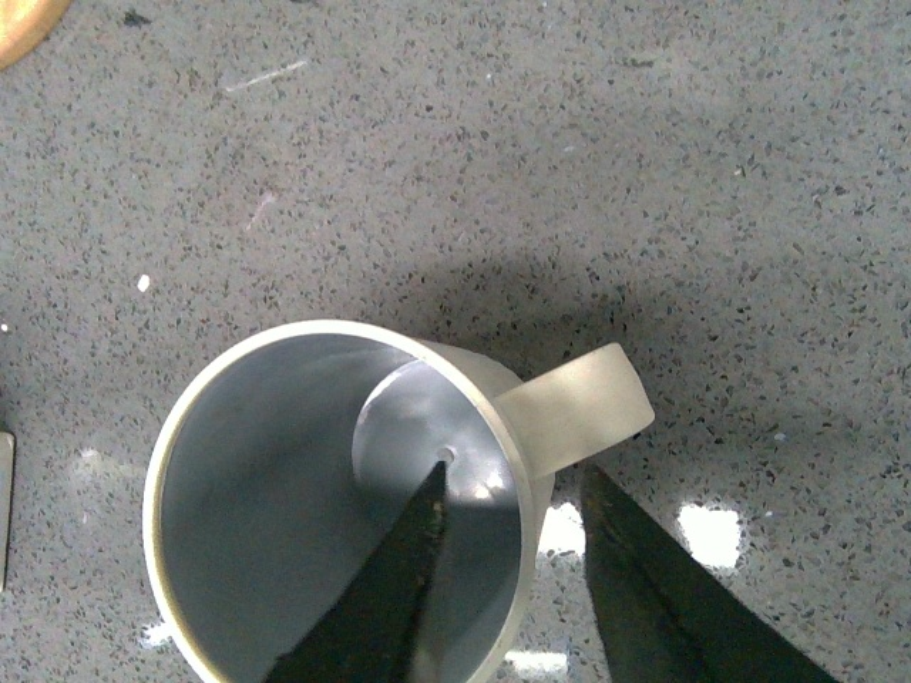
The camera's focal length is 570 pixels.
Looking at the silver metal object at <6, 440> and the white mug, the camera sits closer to the white mug.
